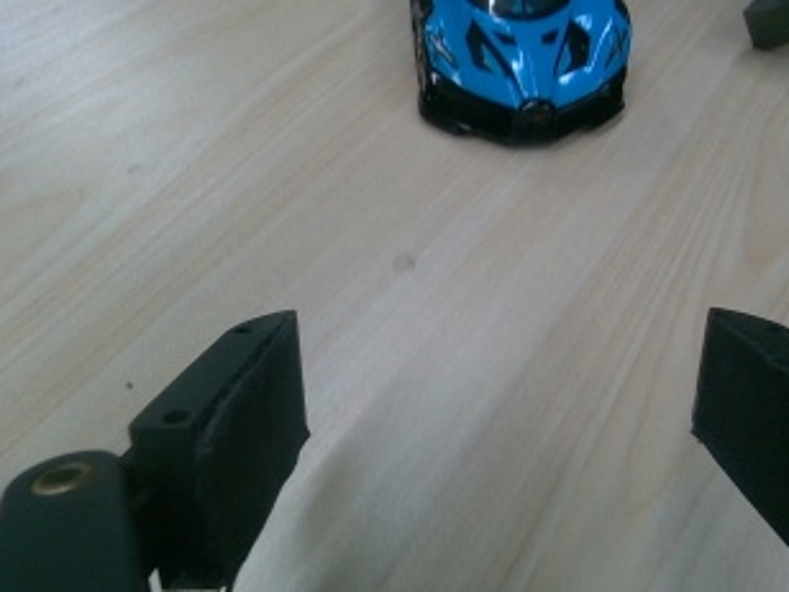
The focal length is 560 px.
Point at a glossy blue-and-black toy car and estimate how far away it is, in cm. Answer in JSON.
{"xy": [518, 57], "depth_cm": 16.7}
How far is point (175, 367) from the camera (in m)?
0.133
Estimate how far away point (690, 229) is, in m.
0.164
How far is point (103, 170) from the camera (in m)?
0.160
